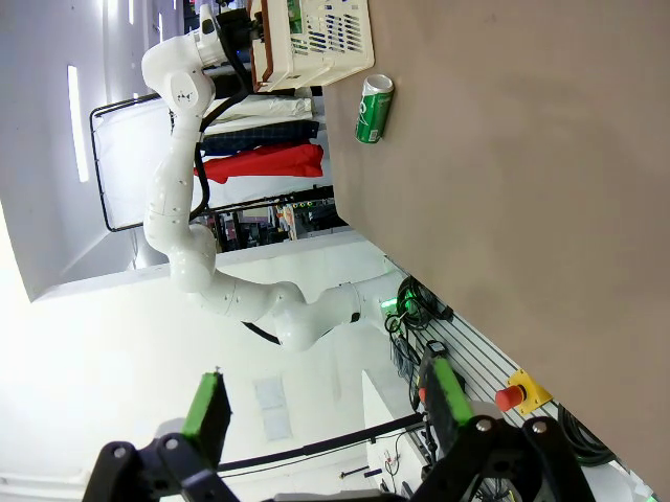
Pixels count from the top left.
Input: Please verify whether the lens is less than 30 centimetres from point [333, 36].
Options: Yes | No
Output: No
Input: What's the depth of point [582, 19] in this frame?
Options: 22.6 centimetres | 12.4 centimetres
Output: 22.6 centimetres
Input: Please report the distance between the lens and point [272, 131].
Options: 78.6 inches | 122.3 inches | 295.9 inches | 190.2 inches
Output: 78.6 inches
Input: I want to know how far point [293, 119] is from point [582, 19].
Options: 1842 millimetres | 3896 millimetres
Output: 1842 millimetres
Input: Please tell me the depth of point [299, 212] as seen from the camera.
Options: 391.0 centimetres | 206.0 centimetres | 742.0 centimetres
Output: 391.0 centimetres
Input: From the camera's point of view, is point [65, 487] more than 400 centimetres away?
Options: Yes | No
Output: No
